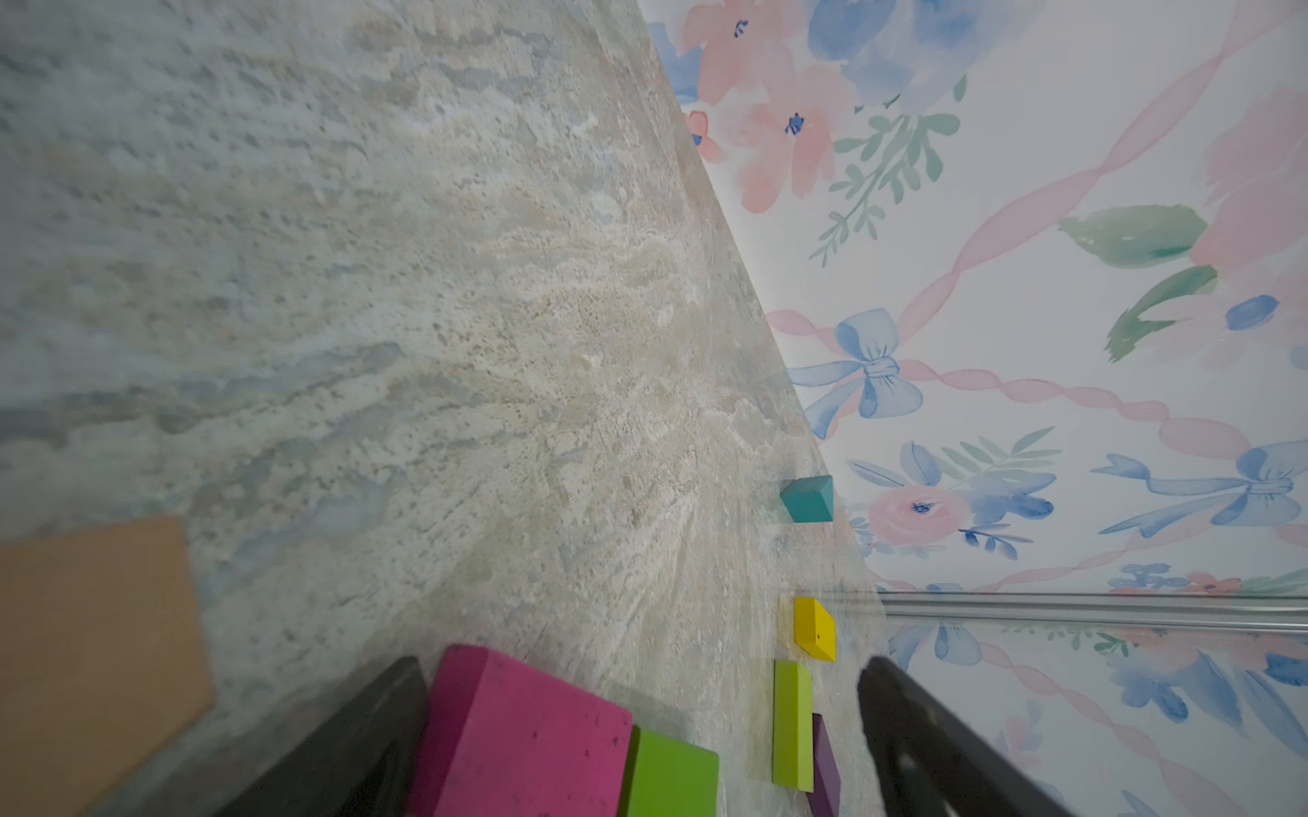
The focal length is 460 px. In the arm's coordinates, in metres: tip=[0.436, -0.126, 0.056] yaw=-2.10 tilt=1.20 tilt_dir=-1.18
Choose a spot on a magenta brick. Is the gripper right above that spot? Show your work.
Magenta brick: at (524, 735)
Spot straight below the gripper: (542, 665)
Offset right in the picture ≈ -0.004 m
Offset up in the picture ≈ -0.013 m
Picture right, in the arm's axes = (cos(yaw), sin(yaw)) = (cos(-2.10), sin(-2.10)) = (-0.505, -0.863)
Picture up, in the arm's axes = (-sin(yaw), cos(yaw)) = (0.863, -0.505)
Move = offset right × picture right + offset up × picture up = -0.004 × (-0.505, -0.863) + (-0.013) × (0.863, -0.505) = (-0.009, 0.010) m
Target = tip + move = (0.436, -0.126) + (-0.009, 0.010) = (0.427, -0.116) m
Length of the move = √((-0.009)² + 0.010²) = 0.013 m
Lined up (within 0.02 m)? 0.013 < 0.02, so yes
